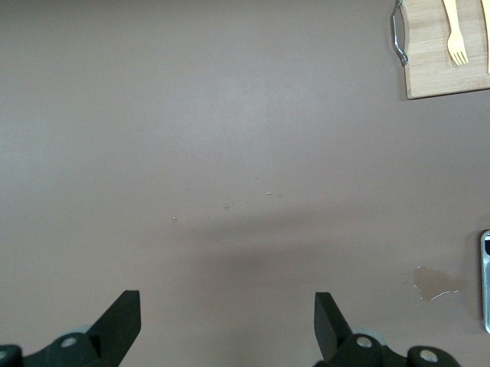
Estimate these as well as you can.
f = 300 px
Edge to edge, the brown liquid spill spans 2.3in.
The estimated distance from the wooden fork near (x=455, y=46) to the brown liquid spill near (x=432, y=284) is 17.1in.
